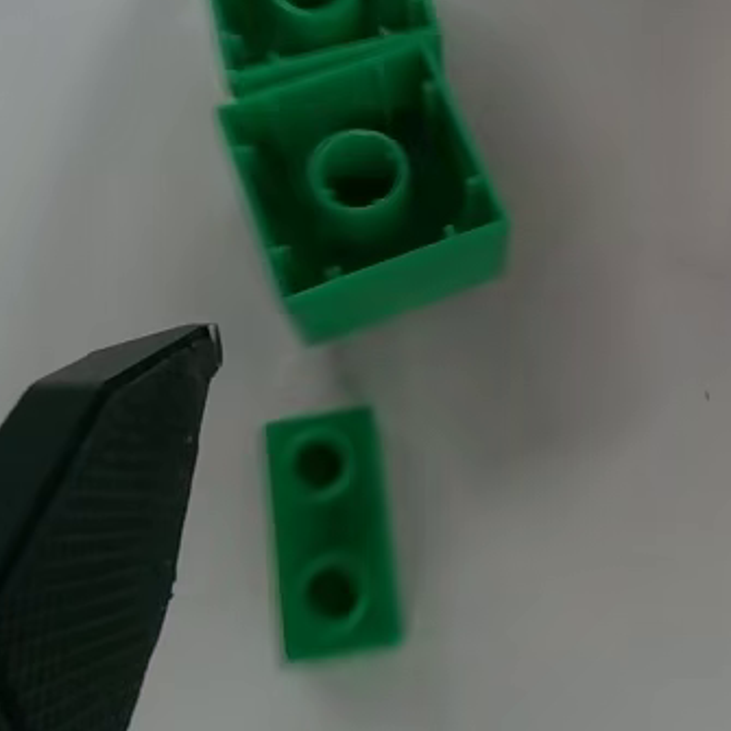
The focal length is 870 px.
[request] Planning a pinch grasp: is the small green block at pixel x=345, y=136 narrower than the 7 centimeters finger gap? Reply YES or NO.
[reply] YES.
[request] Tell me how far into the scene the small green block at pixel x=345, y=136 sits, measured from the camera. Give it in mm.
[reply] 128 millimeters.
